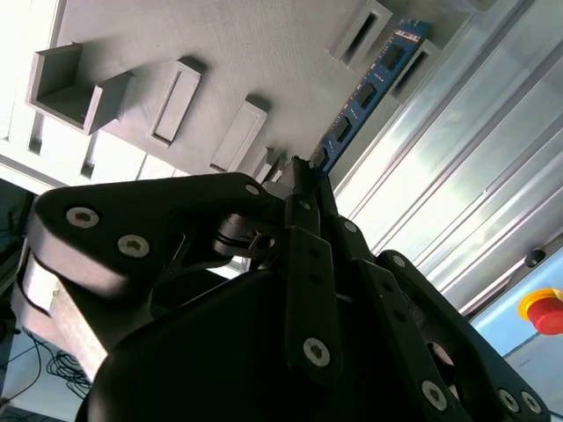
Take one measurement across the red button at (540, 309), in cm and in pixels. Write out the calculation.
True size ≈ 3.5 cm
Edge pixels: (540, 288), (540, 333)
Size in the image = 333 - 288 = 45 px
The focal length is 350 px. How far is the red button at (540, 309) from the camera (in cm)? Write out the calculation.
Distance = focal length * true size / size in the image = 350 * 3.5 / 45 = 27.2 cm
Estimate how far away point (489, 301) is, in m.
0.311
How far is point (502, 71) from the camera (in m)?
0.222
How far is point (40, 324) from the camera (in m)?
0.081
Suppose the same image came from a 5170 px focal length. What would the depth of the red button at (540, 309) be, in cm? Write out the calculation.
Distance = focal length * true size / size in the image = 5170 * 3.5 / 45 = 402.1 cm
